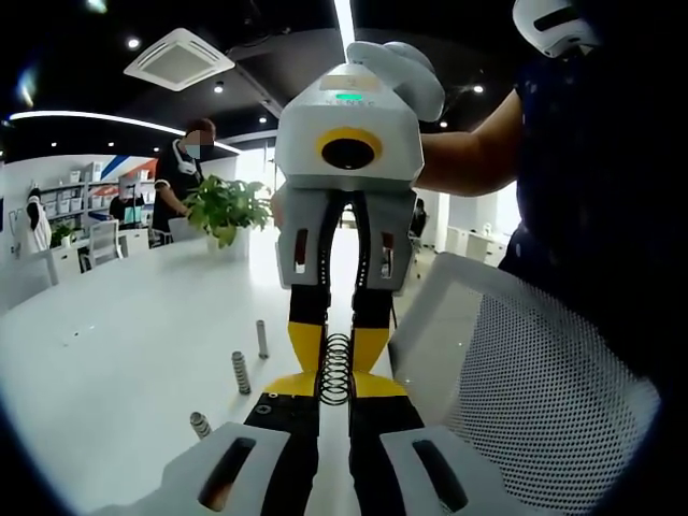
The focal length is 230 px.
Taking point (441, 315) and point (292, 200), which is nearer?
point (292, 200)

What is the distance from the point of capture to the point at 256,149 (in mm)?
4711

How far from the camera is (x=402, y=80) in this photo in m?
0.076

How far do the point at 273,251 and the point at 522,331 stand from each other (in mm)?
991

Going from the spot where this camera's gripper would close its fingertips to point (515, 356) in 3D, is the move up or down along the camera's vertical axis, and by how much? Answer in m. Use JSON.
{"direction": "down", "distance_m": 0.025}

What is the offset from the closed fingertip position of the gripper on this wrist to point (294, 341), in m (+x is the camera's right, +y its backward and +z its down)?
(-0.030, -0.013, -0.015)

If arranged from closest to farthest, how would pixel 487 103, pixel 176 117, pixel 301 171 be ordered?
pixel 301 171 < pixel 487 103 < pixel 176 117

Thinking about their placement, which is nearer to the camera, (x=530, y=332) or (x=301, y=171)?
(x=301, y=171)

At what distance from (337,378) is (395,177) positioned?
4.76 inches

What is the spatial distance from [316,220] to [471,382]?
222 millimetres

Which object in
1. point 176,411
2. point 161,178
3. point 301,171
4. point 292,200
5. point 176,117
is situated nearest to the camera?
point 301,171

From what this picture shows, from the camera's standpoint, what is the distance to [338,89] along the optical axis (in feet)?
0.234

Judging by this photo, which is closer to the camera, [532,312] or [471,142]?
[532,312]

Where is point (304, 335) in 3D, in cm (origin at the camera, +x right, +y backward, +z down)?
(-2.0, -12.8, 4.0)

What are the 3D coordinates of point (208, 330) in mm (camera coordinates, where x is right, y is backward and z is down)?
(-234, -347, 112)

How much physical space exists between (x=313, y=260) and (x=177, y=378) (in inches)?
10.40

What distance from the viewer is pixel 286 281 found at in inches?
5.20

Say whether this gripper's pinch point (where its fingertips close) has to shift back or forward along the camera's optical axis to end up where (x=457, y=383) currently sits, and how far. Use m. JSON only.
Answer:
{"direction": "forward", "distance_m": 0.092}

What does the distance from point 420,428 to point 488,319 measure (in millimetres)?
201

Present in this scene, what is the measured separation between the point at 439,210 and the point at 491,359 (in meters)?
4.754

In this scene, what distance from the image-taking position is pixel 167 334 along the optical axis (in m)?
0.306

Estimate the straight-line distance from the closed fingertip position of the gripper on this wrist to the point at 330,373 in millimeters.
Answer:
21

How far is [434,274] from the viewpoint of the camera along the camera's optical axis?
31.2cm

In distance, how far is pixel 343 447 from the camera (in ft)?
0.552

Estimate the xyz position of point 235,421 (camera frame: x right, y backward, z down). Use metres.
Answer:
(-0.109, -0.181, 0.162)

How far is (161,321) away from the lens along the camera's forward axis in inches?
13.41

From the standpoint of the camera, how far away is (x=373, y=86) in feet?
0.235
